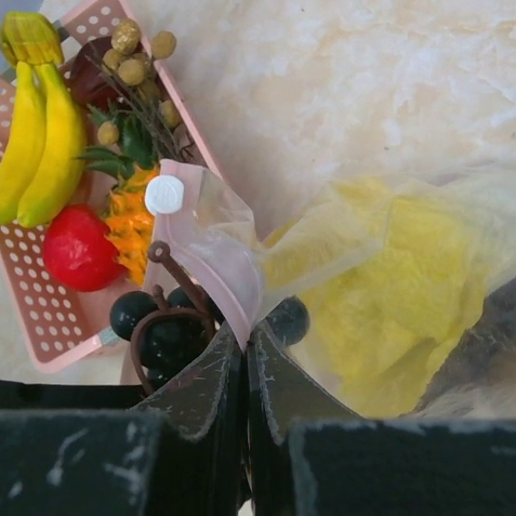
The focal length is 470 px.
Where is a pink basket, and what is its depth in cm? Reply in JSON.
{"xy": [62, 315], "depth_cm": 42.7}
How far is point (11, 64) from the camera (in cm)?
42.9
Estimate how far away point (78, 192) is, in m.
0.445
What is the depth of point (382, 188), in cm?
37.6
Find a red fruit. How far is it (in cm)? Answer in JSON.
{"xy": [78, 251], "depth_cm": 39.1}
